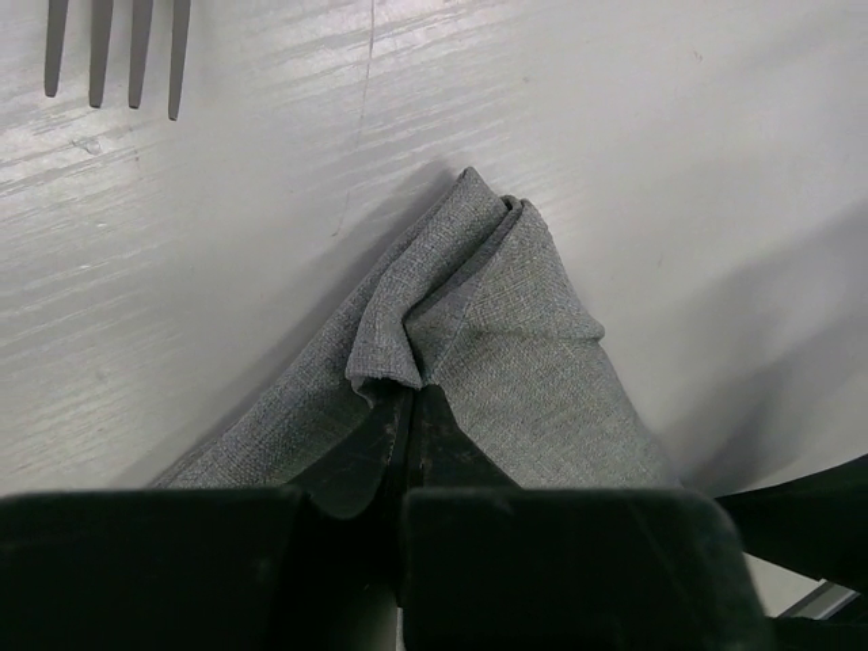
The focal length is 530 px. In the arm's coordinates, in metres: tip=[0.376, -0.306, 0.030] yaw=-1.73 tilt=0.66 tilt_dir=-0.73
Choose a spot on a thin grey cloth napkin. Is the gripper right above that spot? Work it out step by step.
Thin grey cloth napkin: at (468, 308)
Where the gripper would land: (398, 368)
Error right in the picture ≈ 0.017 m
Error up in the picture ≈ 0.022 m
Picture right, in the arm's axes = (cos(yaw), sin(yaw)) = (cos(-1.73), sin(-1.73)) = (-0.159, -0.987)
Picture up, in the arm's axes = (-sin(yaw), cos(yaw)) = (0.987, -0.159)
Move = error right × picture right + error up × picture up = 0.017 × (-0.159, -0.987) + 0.022 × (0.987, -0.159) = (0.019, -0.020) m
Goal = tip + move = (0.376, -0.306) + (0.019, -0.020) = (0.395, -0.326) m
Distance to move = √(0.019² + (-0.020)²) = 0.028 m
Lined up (within 0.02 m)? 0.028 ≥ 0.02, so no
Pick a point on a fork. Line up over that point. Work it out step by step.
Fork: at (56, 34)
Where the gripper would land: (398, 368)
Error right in the picture ≈ -0.072 m
Error up in the picture ≈ 0.087 m
Picture right, in the arm's axes = (cos(yaw), sin(yaw)) = (cos(-1.73), sin(-1.73)) = (-0.159, -0.987)
Picture up, in the arm's axes = (-sin(yaw), cos(yaw)) = (0.987, -0.159)
Move = error right × picture right + error up × picture up = -0.072 × (-0.159, -0.987) + 0.087 × (0.987, -0.159) = (0.097, 0.057) m
Goal = tip + move = (0.376, -0.306) + (0.097, 0.057) = (0.473, -0.249) m
Distance to move = √(0.097² + 0.057²) = 0.113 m
Already lined up (within 0.02 m)? 0.113 ≥ 0.02, so no
